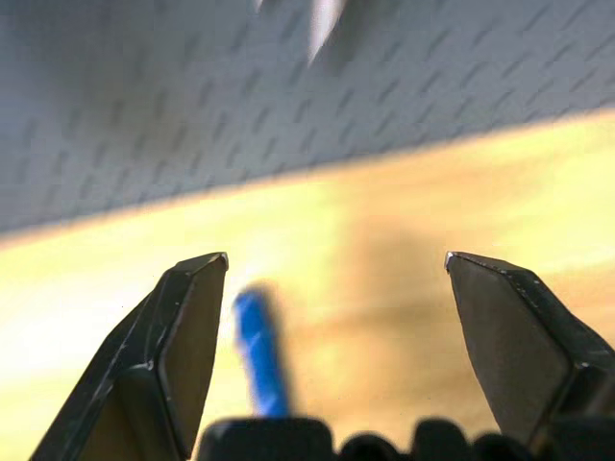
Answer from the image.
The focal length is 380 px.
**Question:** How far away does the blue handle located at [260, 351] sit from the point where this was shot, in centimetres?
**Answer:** 20.0cm.

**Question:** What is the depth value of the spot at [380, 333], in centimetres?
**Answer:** Around 20.3cm.

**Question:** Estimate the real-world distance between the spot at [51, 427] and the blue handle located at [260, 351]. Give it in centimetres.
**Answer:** Approximately 15.0cm.

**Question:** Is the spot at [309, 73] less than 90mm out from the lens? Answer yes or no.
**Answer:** no

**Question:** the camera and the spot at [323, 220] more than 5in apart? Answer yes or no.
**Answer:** yes

